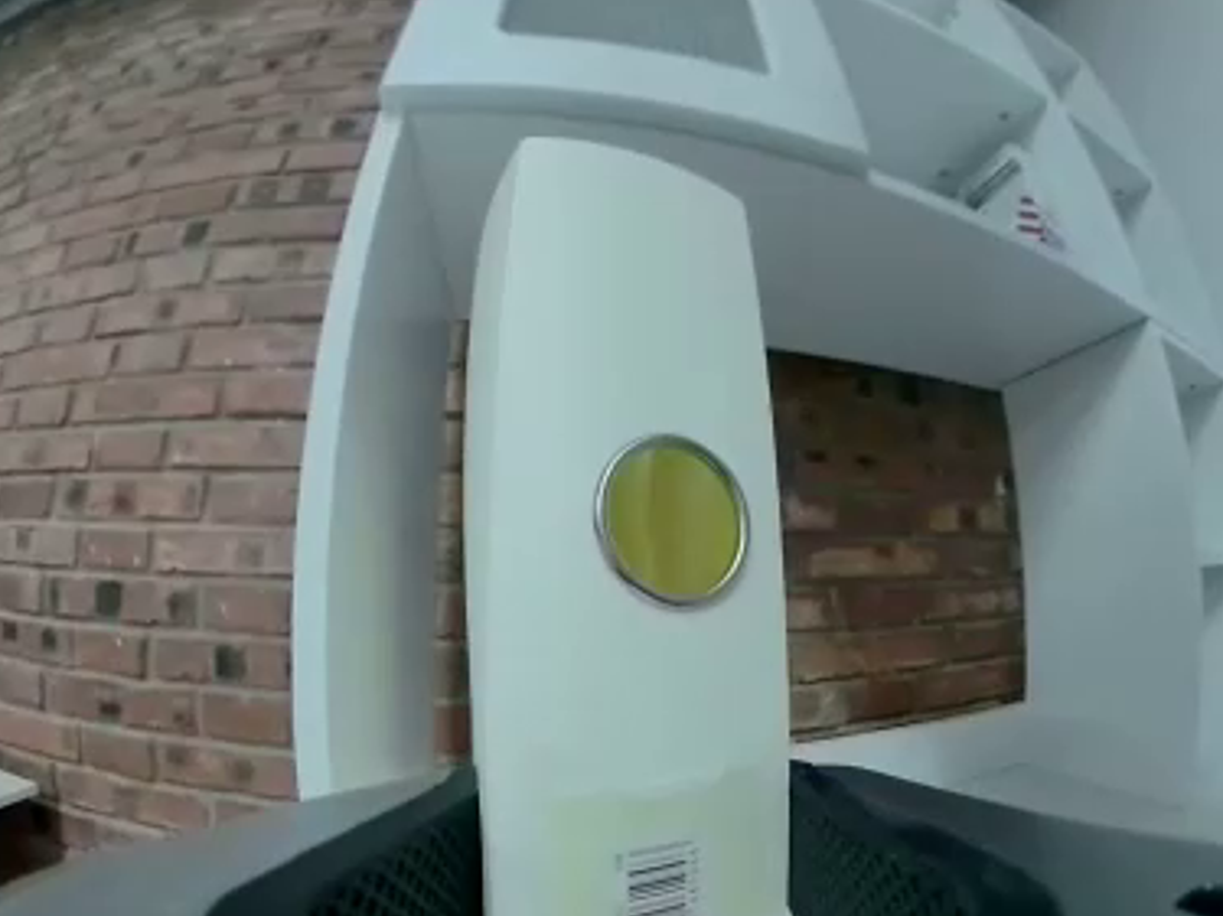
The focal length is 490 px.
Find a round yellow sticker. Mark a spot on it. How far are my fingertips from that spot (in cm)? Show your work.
Where the fingertips would meet: at (651, 754), depth ~ 11.0 cm
Round yellow sticker: at (676, 516), depth ~ 8.1 cm
Ahead = object depth - fingertip depth = 8.1 - 11.0 = -2.9 cm
Right of the fingertips ~ 0.2 cm
Down from the fingertips ~ -5.5 cm
Distance = sqrt(ahead**2 + right**2 + down**2) = sqrt((-2.9)**2 + 0.2**2 + (-5.5)**2) = 6.2 cm
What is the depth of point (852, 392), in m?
0.592
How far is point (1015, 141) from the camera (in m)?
0.446
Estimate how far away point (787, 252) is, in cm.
34.8
